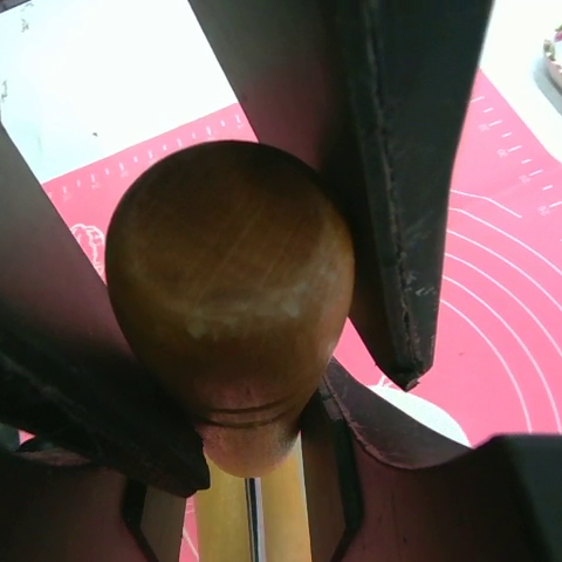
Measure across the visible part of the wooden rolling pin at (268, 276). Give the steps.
True size ≈ 2.7 cm
Endpoints: (146, 365), (344, 223)
Apparent size = √((344 - 146)² + (365 - 223)²) = 244 px
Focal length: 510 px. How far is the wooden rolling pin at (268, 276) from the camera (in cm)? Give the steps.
Distance = focal length × true size / apparent size = 510 × 2.7 / 244 = 5.6 cm
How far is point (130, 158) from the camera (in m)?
0.318
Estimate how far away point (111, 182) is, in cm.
31.3
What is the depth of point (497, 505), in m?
0.031
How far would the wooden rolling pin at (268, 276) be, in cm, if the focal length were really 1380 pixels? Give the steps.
Distance = focal length × true size / apparent size = 1380 × 2.7 / 244 = 15.3 cm
